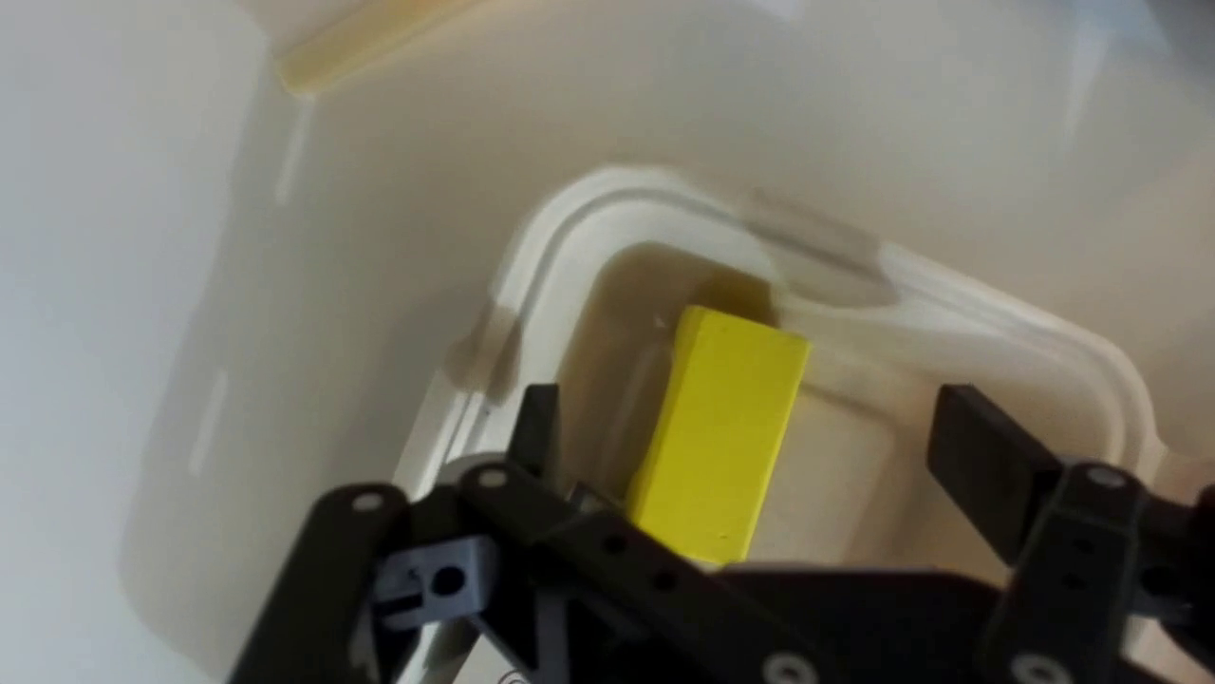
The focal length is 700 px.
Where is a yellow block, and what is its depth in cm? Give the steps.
Position in the image: (702, 478)
Edges: (658, 421), (777, 456)
Size in the image = √((777 − 658)² + (456 − 421)²) = 124 px
Physical size ≈ 2.9 cm
Distance from the camera = focal length × physical size / size in the image = 700 × 2.9 / 124 = 16.4 cm
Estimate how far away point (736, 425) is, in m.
0.167
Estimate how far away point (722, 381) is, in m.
0.166
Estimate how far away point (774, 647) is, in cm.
7.2
